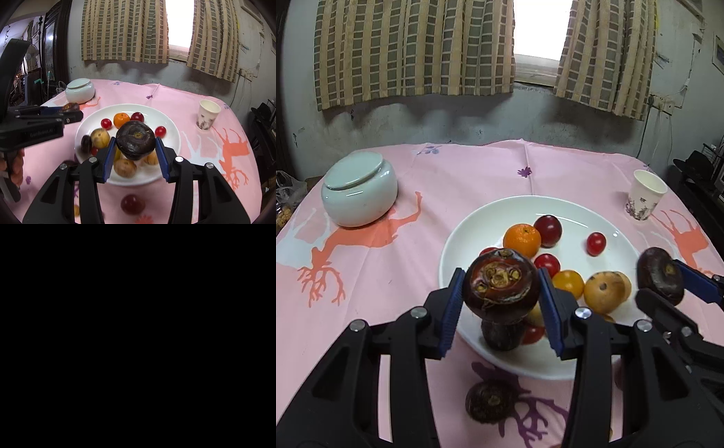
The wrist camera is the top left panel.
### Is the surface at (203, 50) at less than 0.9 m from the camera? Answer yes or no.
yes

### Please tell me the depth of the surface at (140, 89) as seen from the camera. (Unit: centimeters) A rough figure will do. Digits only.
51

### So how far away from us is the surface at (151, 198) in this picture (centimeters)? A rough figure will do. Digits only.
15

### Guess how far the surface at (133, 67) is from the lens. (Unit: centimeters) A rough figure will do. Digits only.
95

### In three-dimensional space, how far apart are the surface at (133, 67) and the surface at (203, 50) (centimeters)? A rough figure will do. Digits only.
65

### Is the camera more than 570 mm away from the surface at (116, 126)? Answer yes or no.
no

